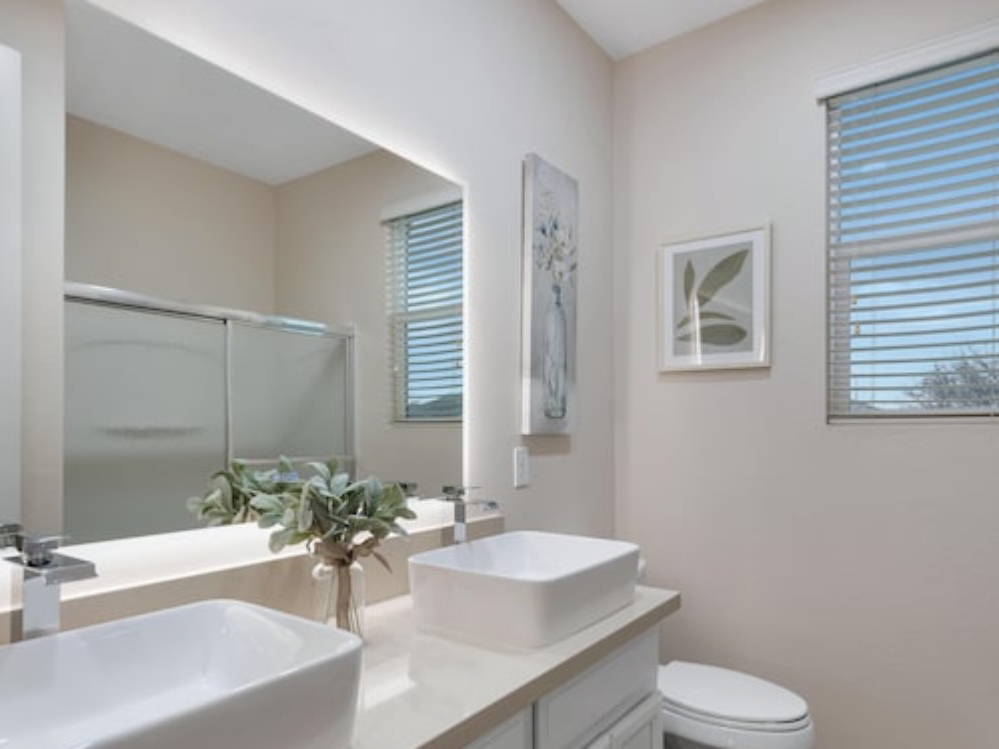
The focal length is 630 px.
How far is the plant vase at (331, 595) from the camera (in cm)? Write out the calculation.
Edge pixels: (356, 562), (356, 634)
True span ~ 13.5 cm
Apparent span = 634 - 562 = 72 px
Distance from the camera = focal length * true span / apparent span = 630 * 13.5 / 72 = 118.1 cm
